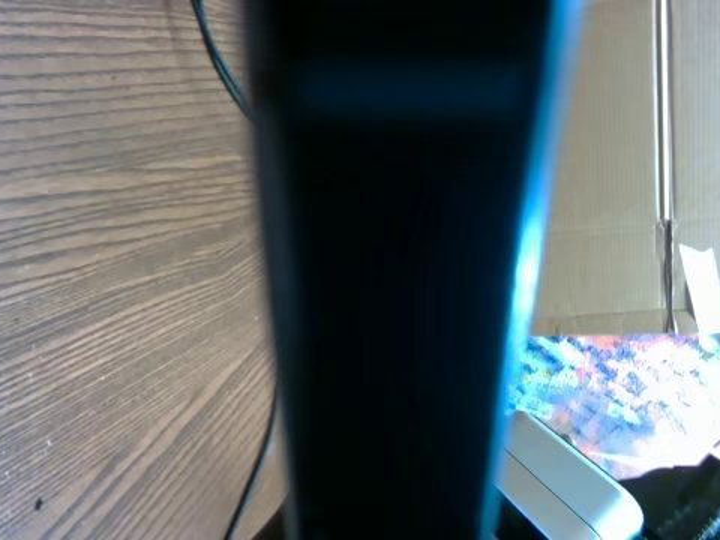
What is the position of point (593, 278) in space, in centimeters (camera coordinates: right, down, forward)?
(45.0, 1.6, 91.4)

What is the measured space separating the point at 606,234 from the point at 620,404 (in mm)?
366

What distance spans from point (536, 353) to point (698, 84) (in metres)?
0.567

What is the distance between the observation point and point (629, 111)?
815mm

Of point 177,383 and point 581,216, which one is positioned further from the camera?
point 581,216

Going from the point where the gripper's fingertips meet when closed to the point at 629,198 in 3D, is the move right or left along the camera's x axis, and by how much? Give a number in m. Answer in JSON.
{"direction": "right", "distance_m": 0.483}

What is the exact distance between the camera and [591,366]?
97.3 centimetres

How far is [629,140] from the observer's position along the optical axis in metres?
0.827

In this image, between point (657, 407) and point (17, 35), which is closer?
point (17, 35)

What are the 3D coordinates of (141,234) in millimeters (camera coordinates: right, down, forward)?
(-143, -23, 326)

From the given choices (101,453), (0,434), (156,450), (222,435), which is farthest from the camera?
(222,435)

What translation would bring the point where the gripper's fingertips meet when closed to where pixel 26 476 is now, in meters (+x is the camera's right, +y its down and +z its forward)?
(-0.170, 0.069, 0.155)

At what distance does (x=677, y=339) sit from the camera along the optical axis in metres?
0.899

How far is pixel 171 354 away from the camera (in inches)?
13.47

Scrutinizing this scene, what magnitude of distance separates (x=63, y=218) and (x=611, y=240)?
877mm

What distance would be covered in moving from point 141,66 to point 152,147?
0.054 metres

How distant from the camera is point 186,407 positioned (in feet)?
1.155

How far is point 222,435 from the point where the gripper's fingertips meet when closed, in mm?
324

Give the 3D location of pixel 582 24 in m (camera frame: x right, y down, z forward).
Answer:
(0.378, -0.417, 0.804)

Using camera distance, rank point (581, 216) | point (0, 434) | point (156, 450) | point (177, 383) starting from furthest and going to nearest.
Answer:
1. point (581, 216)
2. point (177, 383)
3. point (156, 450)
4. point (0, 434)

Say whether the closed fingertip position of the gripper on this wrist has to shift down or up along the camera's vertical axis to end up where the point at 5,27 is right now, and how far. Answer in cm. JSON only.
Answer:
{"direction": "up", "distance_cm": 15.7}

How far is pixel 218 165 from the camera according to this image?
0.401 metres

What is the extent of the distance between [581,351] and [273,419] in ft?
2.445

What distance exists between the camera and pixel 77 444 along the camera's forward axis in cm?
27.5

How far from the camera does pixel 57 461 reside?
0.867 feet

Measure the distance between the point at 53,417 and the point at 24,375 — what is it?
0.093 ft

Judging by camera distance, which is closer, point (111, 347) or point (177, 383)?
point (111, 347)
